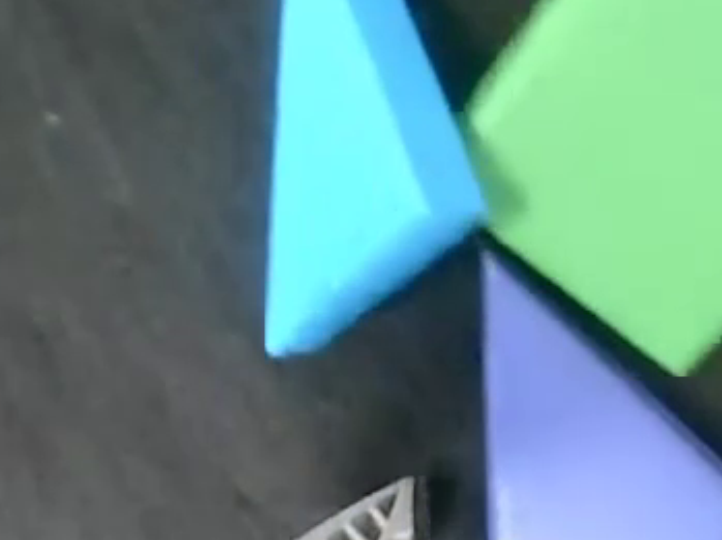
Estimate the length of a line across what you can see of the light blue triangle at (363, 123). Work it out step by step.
Real span ≈ 1.9 cm
Edge pixels: (275, 119), (461, 129)
Apparent span = √((461 - 275)² + (129 - 119)²) = 186 px
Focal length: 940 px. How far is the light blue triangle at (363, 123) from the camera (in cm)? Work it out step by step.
Distance = focal length × real span / apparent span = 940 × 1.9 / 186 = 9.6 cm
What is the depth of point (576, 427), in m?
0.107
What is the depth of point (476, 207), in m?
0.090
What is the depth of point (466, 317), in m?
0.112
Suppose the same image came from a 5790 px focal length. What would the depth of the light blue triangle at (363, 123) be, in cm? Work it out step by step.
Distance = focal length × real span / apparent span = 5790 × 1.9 / 186 = 59.1 cm
